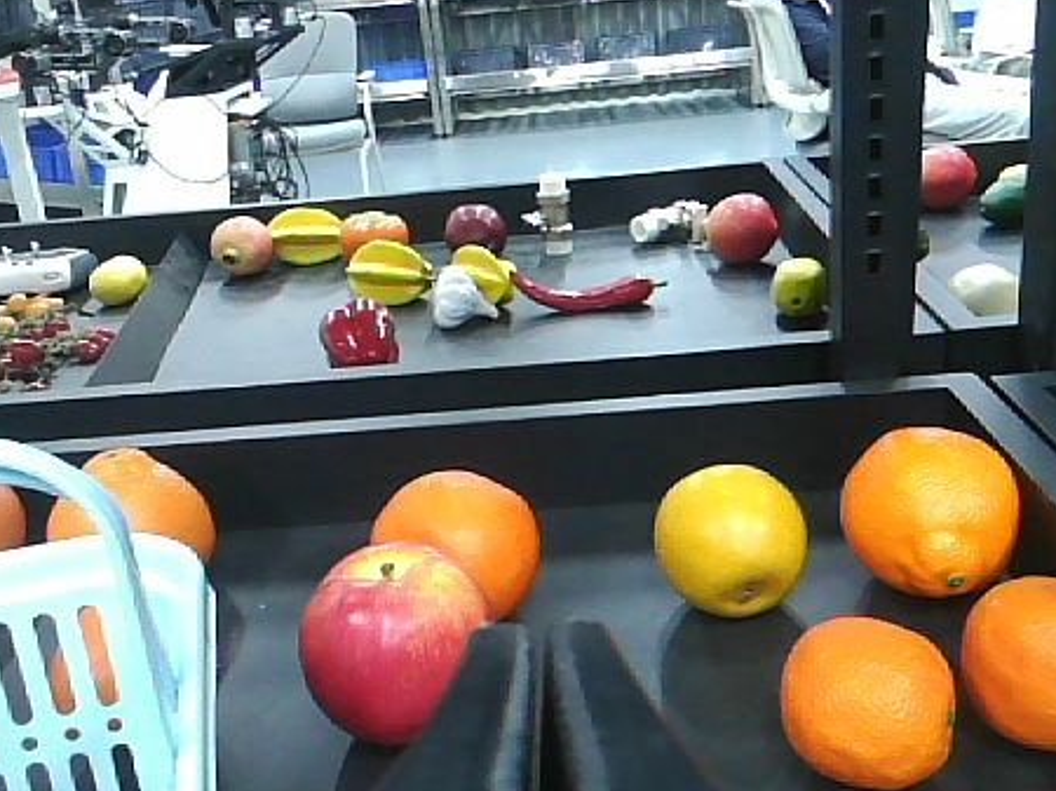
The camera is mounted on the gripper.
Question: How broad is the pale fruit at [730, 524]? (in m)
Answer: 0.082

